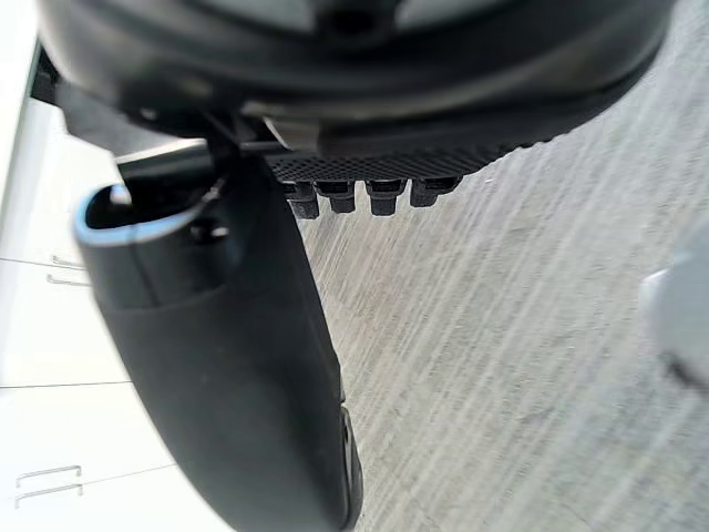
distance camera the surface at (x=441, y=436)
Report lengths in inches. About 28.2in
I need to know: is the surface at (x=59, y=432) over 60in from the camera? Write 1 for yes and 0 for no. 0
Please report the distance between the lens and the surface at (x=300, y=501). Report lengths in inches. About 2.6in
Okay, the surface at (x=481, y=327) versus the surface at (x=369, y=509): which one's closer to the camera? The surface at (x=481, y=327)
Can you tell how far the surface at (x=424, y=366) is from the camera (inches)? About 30.3in
